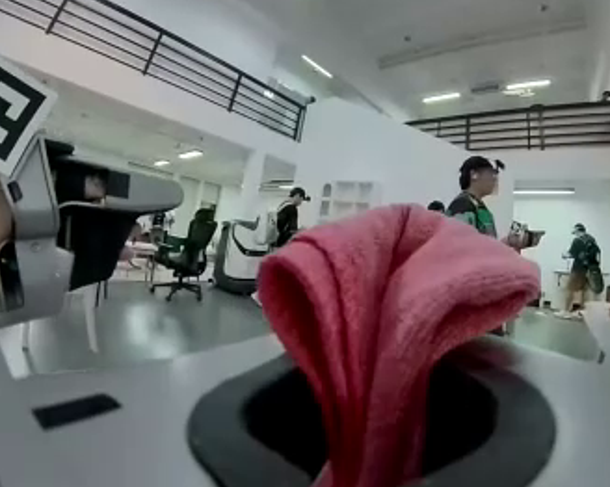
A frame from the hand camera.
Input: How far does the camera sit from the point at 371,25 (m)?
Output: about 4.55 m
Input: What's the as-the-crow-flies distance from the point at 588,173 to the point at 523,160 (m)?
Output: about 1.12 m
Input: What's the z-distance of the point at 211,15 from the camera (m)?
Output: about 3.99 m
